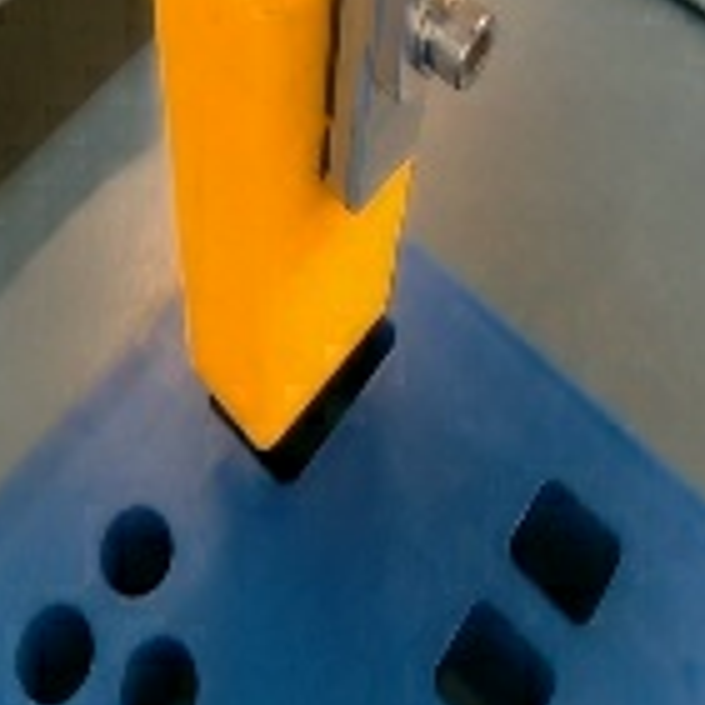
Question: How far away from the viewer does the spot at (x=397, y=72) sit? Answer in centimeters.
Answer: Maybe 12 cm.

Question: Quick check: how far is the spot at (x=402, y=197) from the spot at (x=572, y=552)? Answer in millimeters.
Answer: Estimated: 97 mm.

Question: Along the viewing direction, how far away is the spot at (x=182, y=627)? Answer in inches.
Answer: 8 in from the camera.

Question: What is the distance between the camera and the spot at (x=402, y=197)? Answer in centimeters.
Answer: Roughly 18 cm from the viewpoint.

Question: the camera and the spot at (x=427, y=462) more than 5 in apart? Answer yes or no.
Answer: Yes.

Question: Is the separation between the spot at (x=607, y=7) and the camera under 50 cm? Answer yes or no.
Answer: Yes.

